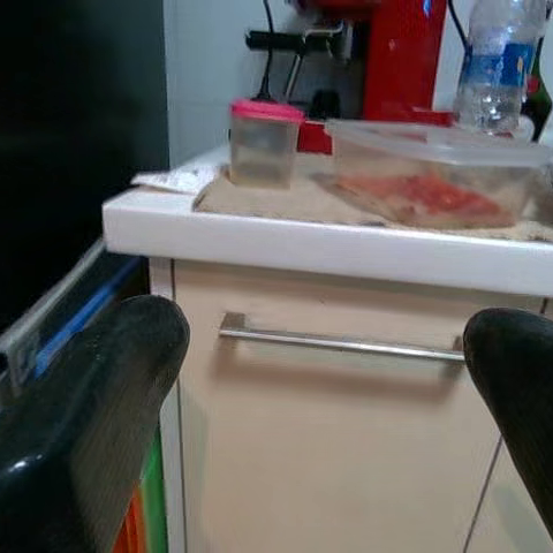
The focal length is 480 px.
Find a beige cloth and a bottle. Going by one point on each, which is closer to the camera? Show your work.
Beige cloth: pixel (313, 198), depth ≈ 38.5 cm
Bottle: pixel (506, 28), depth ≈ 43.9 cm
Compare the depths: 38.5 < 43.9
Answer: beige cloth
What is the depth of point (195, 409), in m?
0.410
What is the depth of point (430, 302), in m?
0.348
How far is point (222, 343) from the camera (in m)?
0.378
